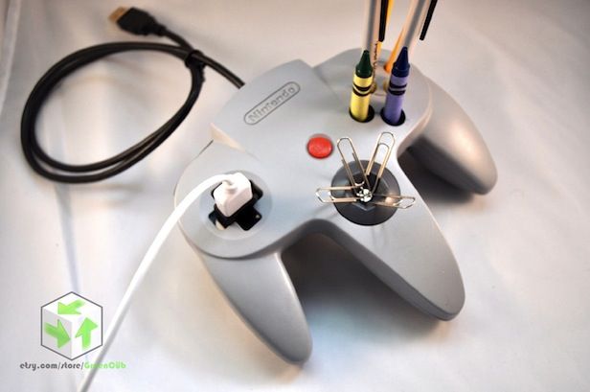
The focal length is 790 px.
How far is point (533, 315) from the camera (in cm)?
37.3
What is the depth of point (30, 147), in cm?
41.4
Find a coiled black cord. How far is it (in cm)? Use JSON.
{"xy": [91, 56], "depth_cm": 44.2}
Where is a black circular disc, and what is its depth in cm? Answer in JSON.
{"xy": [361, 207], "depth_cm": 35.7}
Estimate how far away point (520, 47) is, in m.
0.46
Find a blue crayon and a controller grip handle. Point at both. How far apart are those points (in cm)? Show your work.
Blue crayon: pixel (397, 89), depth ≈ 36.0 cm
Controller grip handle: pixel (454, 147), depth ≈ 38.7 cm
Gap in the image plane ≈ 4.0 cm
Depth gap = 38.7 - 36.0 = 2.7 cm
Total distance = √(gap in the image plane² + depth gap²) = √(4.0² + 2.7²) = 4.8 cm
